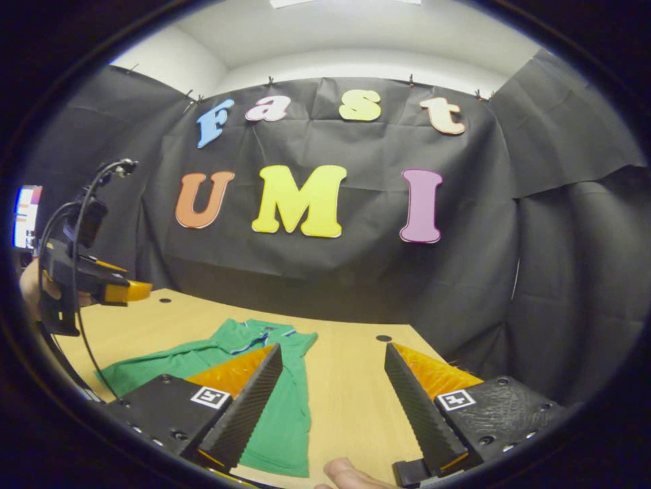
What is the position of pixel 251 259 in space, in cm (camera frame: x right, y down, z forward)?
(-28.9, 6.3, 81.7)

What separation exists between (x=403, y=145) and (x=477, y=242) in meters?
0.53

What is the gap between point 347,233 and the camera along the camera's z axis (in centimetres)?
77.7

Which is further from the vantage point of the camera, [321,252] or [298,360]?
[321,252]

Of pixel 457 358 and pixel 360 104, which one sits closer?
pixel 457 358

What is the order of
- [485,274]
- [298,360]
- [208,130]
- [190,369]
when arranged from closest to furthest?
[190,369], [298,360], [485,274], [208,130]

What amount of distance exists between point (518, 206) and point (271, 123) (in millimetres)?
1141

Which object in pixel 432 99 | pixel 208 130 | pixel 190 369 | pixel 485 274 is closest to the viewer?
pixel 190 369

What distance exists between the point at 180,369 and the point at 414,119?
1.24 m

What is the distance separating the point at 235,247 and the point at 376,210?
1.860 ft

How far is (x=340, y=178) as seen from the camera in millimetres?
797

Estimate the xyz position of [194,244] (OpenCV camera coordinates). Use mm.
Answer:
(-580, -5, 844)

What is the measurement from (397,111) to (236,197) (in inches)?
33.42

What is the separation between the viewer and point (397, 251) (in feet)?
2.46

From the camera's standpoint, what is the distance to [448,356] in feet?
2.21

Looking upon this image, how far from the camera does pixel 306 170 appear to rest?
823mm

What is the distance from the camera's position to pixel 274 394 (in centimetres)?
30.0

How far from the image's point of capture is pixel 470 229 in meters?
0.69

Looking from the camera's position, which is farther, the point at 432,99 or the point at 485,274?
the point at 432,99

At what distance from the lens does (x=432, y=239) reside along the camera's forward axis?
0.71 m

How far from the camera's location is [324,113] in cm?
84.1

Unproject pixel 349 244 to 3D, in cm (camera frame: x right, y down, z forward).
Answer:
(8.5, -0.1, 77.3)

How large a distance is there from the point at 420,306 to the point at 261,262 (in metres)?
0.64
